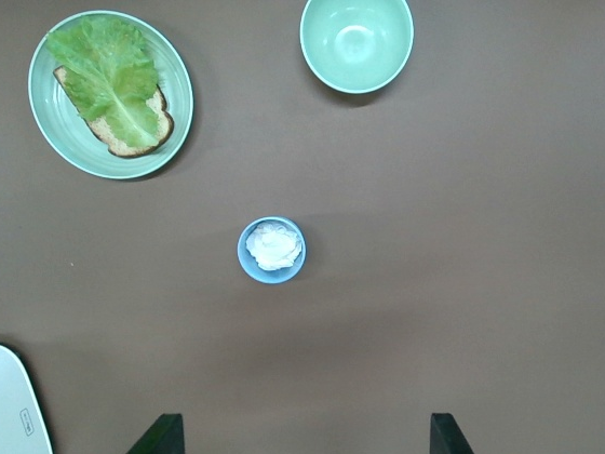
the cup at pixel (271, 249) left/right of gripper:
left
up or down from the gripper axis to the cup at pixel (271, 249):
up
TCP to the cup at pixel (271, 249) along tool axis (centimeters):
37.4
